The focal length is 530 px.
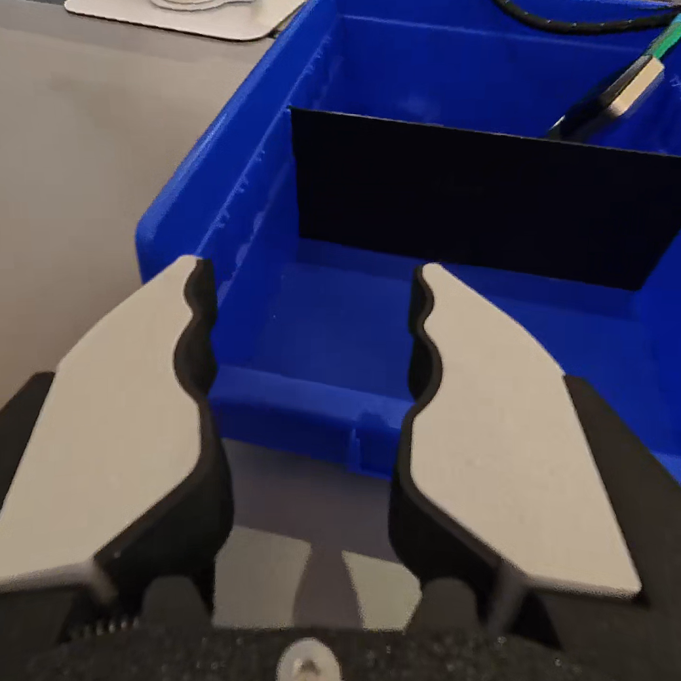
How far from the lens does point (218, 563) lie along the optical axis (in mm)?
184

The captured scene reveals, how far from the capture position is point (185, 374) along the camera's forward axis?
0.297 ft

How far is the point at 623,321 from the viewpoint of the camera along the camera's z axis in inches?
10.60

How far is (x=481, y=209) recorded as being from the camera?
263mm

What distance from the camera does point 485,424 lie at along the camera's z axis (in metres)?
0.083

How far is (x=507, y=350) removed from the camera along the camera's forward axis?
9.8cm
